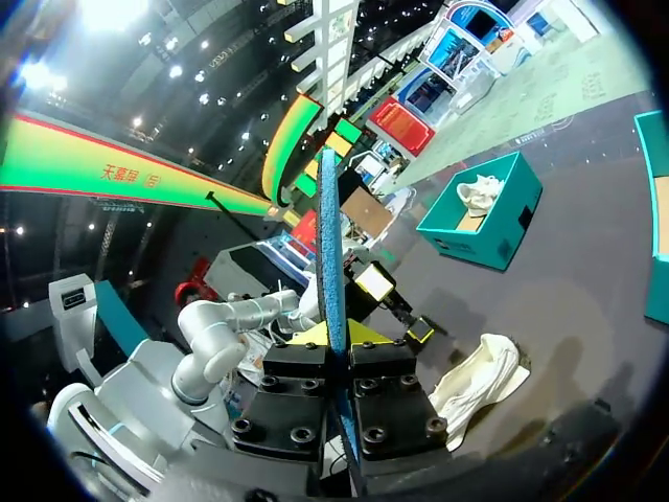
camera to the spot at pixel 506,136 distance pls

~2.23m

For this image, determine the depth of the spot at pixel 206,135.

~5.14m

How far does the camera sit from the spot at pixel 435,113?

~6.45m

